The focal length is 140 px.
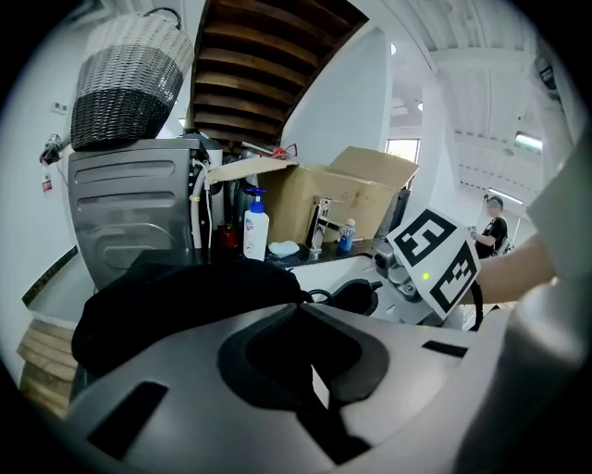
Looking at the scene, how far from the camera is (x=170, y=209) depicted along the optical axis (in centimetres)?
34.3

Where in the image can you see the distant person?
(492,228)

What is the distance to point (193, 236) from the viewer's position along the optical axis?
0.42m

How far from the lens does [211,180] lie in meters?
0.31

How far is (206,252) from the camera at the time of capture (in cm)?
33.3

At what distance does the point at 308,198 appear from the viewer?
42.3 centimetres

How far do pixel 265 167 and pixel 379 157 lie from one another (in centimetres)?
80.9

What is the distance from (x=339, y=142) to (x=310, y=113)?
76.5cm

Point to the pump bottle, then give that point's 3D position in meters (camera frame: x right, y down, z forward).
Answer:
[257, 228], at (-0.090, -0.018, 0.300)

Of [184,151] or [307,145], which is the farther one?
[307,145]

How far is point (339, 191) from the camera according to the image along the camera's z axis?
1.487 feet

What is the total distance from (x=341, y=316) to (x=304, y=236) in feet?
1.35

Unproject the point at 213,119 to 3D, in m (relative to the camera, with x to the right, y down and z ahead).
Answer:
(-1.103, -1.508, 1.325)

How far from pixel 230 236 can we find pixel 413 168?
1172mm

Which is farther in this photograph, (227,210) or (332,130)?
(227,210)

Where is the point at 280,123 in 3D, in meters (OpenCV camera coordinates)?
(-0.252, -1.591, 1.647)

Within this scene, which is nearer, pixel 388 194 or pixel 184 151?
pixel 184 151

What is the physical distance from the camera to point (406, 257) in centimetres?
11.2

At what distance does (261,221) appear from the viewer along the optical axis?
300 millimetres
